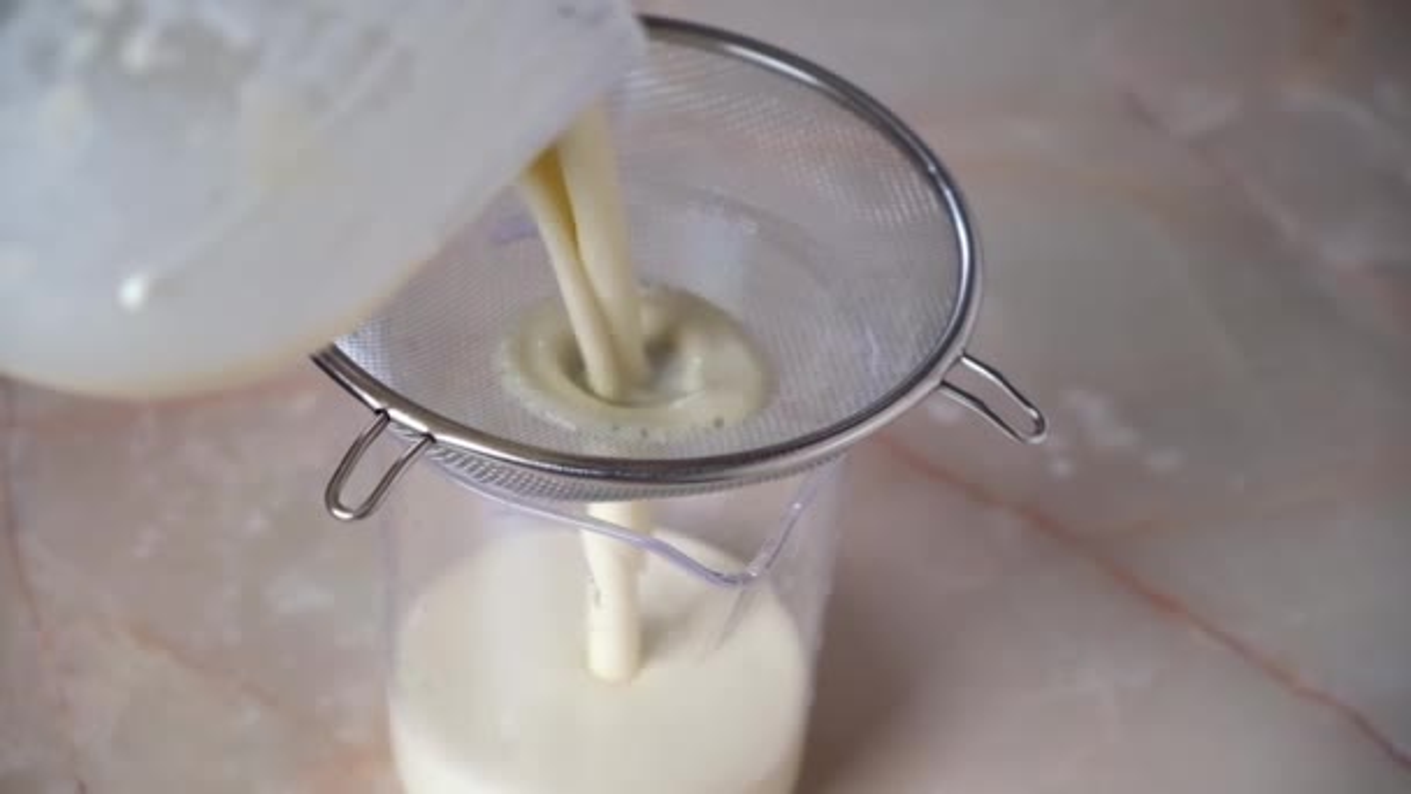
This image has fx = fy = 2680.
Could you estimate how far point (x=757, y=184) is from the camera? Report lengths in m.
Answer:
Approximately 0.839 m
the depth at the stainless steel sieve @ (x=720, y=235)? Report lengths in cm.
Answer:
Approximately 83.3 cm
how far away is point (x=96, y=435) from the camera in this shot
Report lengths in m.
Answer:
Approximately 0.906 m
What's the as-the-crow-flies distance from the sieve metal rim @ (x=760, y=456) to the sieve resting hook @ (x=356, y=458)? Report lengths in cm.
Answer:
Approximately 10.3 cm
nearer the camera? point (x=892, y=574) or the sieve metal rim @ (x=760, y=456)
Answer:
The sieve metal rim @ (x=760, y=456)
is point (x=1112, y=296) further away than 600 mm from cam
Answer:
Yes
